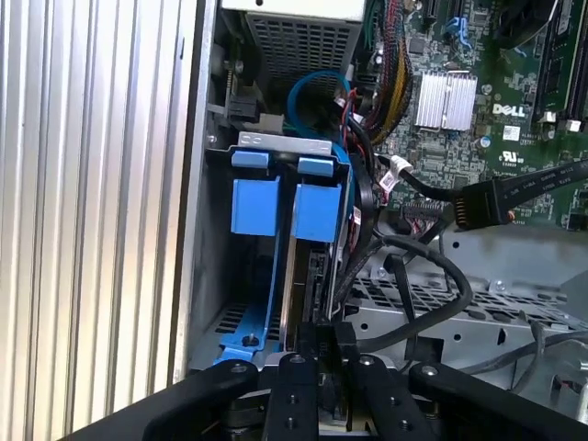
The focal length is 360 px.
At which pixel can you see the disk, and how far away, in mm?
[317,211], 172 mm

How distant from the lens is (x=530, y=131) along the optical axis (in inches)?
11.62

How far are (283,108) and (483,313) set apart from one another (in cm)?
19.6

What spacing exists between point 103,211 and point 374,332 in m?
0.264

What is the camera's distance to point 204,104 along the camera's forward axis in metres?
0.158

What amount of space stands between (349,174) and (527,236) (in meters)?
0.233

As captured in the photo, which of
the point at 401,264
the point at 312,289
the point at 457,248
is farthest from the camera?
the point at 457,248

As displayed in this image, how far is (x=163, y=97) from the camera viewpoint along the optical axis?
32.7cm

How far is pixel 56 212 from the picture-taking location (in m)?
0.337

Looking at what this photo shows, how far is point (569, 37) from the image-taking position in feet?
0.876

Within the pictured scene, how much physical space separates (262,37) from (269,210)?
0.284 feet

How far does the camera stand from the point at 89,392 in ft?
1.157

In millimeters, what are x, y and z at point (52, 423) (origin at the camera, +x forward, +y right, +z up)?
(356, -240, -197)

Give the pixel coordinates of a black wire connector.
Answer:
[478, 207]

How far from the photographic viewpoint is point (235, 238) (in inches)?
10.64

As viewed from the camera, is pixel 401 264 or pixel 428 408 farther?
pixel 401 264

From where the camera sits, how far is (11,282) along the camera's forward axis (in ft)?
1.131

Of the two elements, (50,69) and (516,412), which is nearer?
(516,412)

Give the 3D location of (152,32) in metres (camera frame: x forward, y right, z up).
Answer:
(0.322, -0.127, 0.171)
